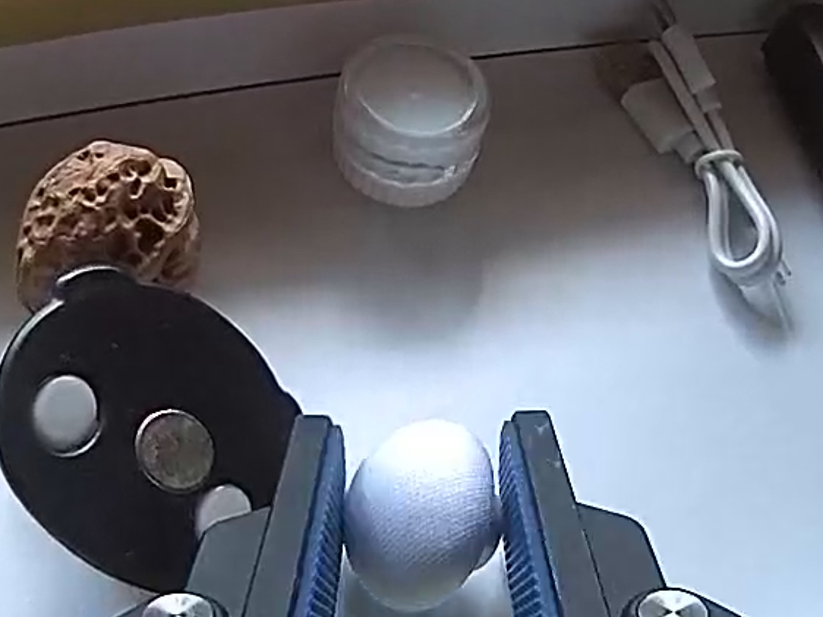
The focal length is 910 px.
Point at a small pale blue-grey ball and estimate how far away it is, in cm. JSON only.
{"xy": [421, 501], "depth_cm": 10.5}
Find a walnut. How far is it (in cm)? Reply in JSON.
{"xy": [112, 204], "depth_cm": 12.0}
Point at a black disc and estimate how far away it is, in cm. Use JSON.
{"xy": [153, 356], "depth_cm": 11.2}
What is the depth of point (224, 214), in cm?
15.5
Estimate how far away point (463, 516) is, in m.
0.105
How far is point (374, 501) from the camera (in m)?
0.107
